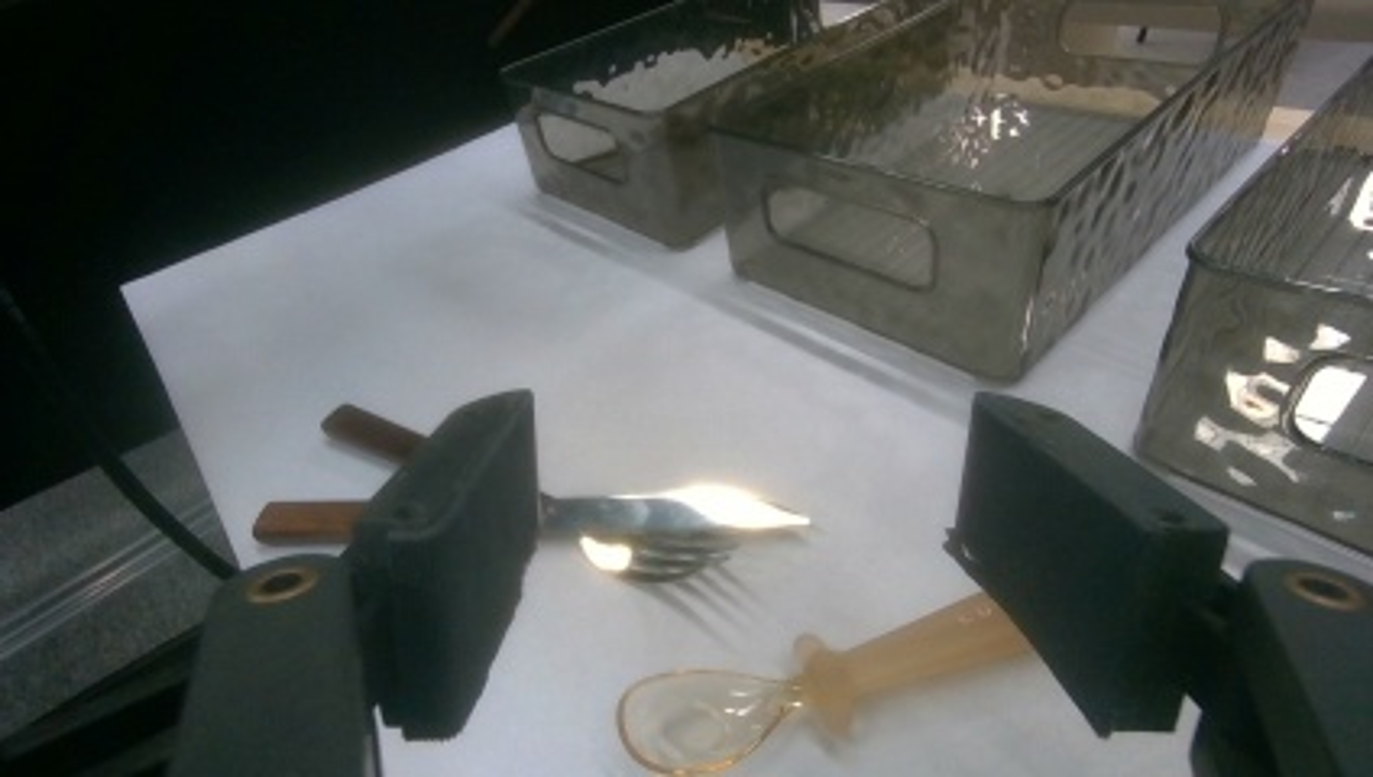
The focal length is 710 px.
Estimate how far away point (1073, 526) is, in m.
0.076
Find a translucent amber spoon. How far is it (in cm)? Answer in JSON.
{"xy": [697, 717], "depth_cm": 19.1}
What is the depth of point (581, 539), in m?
0.243
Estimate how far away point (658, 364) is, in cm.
31.0
